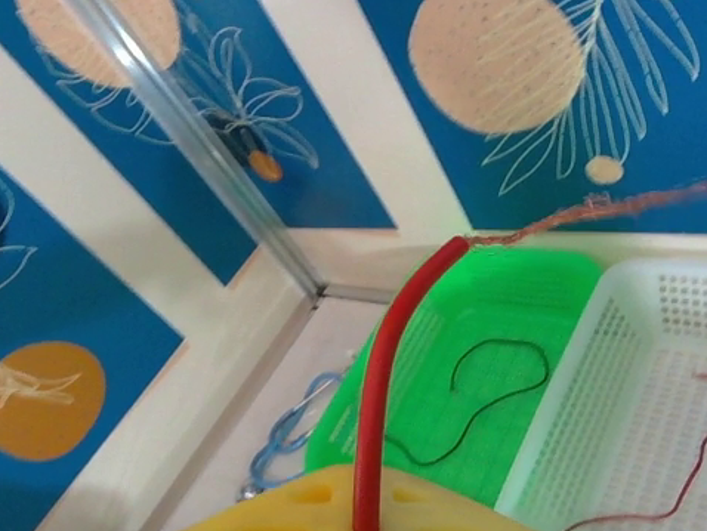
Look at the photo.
Operator: how far away is the spot at (150, 96) from the camera in this shot
Robot: Approximately 851 mm
Operator: How long would a straight line from the spot at (150, 96) to the spot at (584, 83) be?
Robot: Approximately 606 mm
Operator: How much distance lies between the spot at (136, 361) and the spot at (542, 456), point to point?
Robot: Approximately 603 mm
Operator: Depth check: which is nearer the camera, the spot at (445, 86) or the spot at (462, 219)?
Robot: The spot at (445, 86)
Operator: The spot at (445, 86) and the spot at (462, 219): distance?
Robot: Approximately 200 mm
Operator: Which is closest to the camera between the spot at (584, 83) and the spot at (136, 361)?
Robot: The spot at (584, 83)
